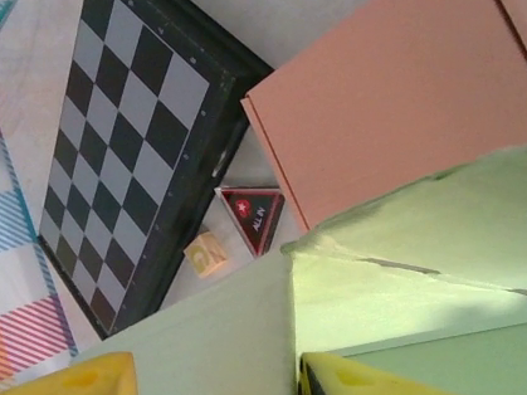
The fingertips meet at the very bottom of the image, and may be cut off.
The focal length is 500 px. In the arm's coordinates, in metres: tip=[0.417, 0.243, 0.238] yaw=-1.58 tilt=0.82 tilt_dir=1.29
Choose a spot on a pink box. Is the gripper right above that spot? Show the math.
Pink box: at (447, 71)
Where the gripper would land: (249, 357)
Gap right in the image ≈ -0.032 m, after correcting for the viewing angle (in raw pixels, the point is right of the landing spot)
Gap up in the image ≈ 0.052 m
Image right, in the arm's axes = (cos(yaw), sin(yaw)) = (cos(-1.58), sin(-1.58)) = (-0.009, -1.000)
Image up, in the arm's axes = (-sin(yaw), cos(yaw)) = (1.000, -0.009)
Move = gap right × image right + gap up × image up = -0.032 × (-0.009, -1.000) + 0.052 × (1.000, -0.009) = (0.052, 0.032) m
Target = tip + move = (0.417, 0.243) + (0.052, 0.032) = (0.469, 0.275) m
Distance to move = √(0.052² + 0.032²) = 0.061 m
Lined up (within 0.02 m)? 0.061 ≥ 0.02, so no
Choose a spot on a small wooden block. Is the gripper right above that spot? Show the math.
Small wooden block: at (206, 255)
Where the gripper would land: (249, 357)
Gap right in the image ≈ -0.229 m
Gap up in the image ≈ -0.103 m, after correcting for the viewing angle (in raw pixels, the point is above the landing spot)
Image right, in the arm's axes = (cos(yaw), sin(yaw)) = (cos(-1.58), sin(-1.58)) = (-0.009, -1.000)
Image up, in the arm's axes = (-sin(yaw), cos(yaw)) = (1.000, -0.009)
Move = gap right × image right + gap up × image up = -0.229 × (-0.009, -1.000) + (-0.103) × (1.000, -0.009) = (-0.101, 0.230) m
Target = tip + move = (0.417, 0.243) + (-0.101, 0.230) = (0.316, 0.473) m
Distance to move = √((-0.101)² + 0.230²) = 0.251 m
Lined up (within 0.02 m)? 0.251 ≥ 0.02, so no
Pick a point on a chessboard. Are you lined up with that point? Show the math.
Chessboard: at (154, 121)
Where the gripper would land: (249, 357)
Gap right in the image ≈ -0.251 m
Gap up in the image ≈ 0.012 m
Image right, in the arm's axes = (cos(yaw), sin(yaw)) = (cos(-1.58), sin(-1.58)) = (-0.009, -1.000)
Image up, in the arm's axes = (-sin(yaw), cos(yaw)) = (1.000, -0.009)
Move = gap right × image right + gap up × image up = -0.251 × (-0.009, -1.000) + 0.012 × (1.000, -0.009) = (0.014, 0.251) m
Target = tip + move = (0.417, 0.243) + (0.014, 0.251) = (0.431, 0.494) m
Distance to move = √(0.014² + 0.251²) = 0.251 m
Lined up (within 0.02 m)? 0.251 ≥ 0.02, so no
